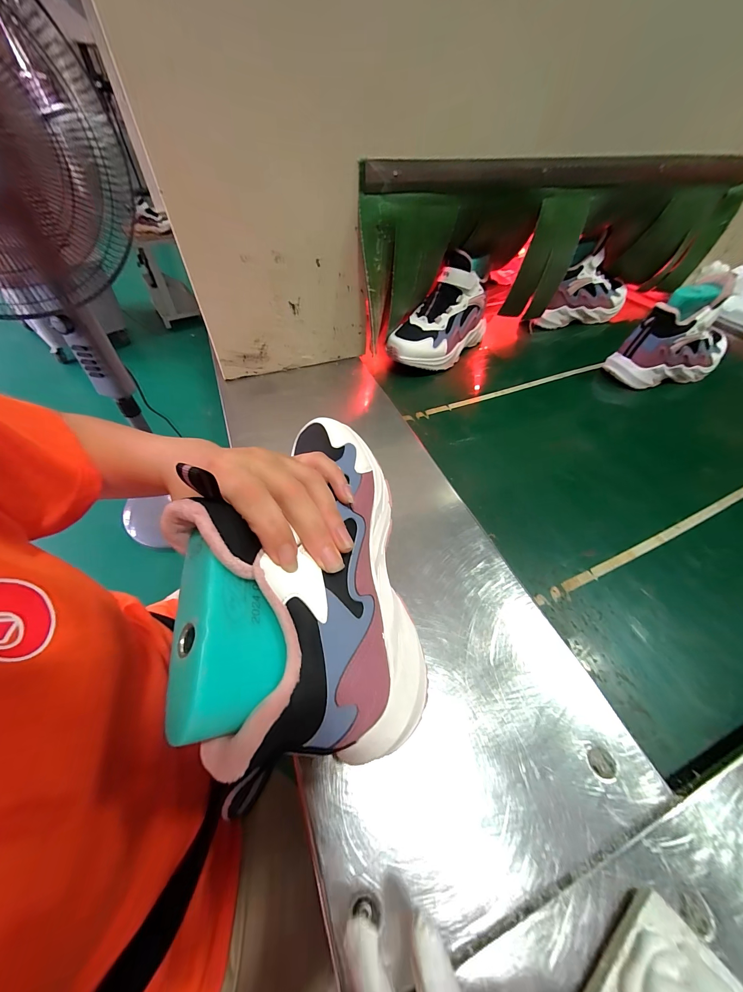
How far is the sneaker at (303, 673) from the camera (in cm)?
23.2
